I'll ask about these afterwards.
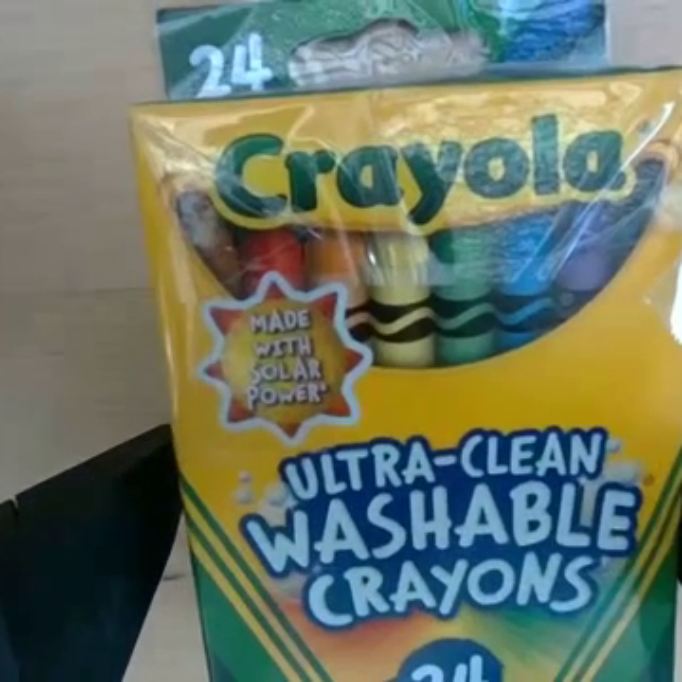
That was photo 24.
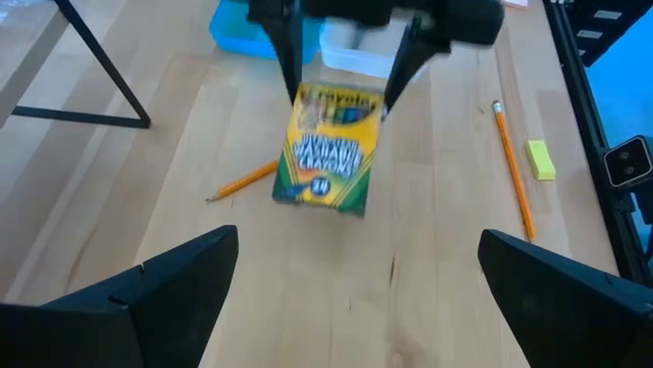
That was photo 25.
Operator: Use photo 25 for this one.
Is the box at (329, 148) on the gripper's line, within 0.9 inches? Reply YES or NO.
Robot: YES
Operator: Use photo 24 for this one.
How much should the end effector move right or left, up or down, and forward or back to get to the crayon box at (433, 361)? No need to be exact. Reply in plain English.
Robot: 0 inches to the right, 1 inch up and 1 inch back from the fingertips.
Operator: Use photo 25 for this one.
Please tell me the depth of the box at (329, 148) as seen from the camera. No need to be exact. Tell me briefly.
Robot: Estimated at 10 inches.
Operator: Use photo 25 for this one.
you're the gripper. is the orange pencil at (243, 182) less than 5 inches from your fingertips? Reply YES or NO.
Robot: NO
